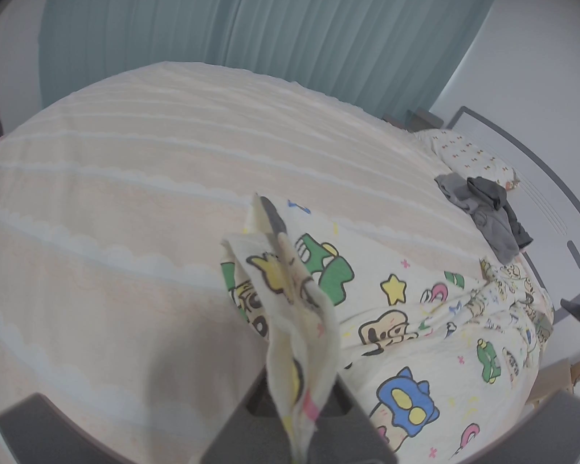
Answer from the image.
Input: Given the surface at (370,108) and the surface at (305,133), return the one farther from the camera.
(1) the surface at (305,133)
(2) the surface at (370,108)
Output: 2
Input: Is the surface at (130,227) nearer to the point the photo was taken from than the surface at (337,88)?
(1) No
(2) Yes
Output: 2
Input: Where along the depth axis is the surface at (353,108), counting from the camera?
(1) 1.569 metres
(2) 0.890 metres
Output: 2
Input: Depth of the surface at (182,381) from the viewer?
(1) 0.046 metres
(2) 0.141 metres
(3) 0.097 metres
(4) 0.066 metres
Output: 4
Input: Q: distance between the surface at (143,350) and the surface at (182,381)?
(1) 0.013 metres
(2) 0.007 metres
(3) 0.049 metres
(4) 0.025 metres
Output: 4
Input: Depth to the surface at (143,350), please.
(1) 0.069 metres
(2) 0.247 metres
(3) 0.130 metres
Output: 1
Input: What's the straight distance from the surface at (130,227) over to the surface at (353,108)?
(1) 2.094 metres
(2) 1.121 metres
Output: 2
